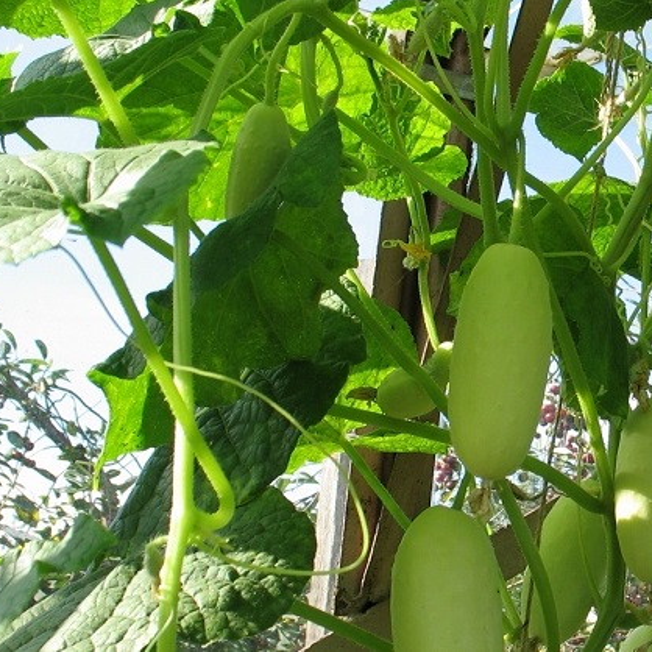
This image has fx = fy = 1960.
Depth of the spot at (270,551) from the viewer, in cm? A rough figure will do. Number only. 88
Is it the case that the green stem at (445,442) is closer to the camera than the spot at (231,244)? No.
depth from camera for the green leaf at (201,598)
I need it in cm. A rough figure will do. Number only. 85
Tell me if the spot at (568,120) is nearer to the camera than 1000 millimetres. No.
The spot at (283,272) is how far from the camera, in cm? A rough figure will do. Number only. 89
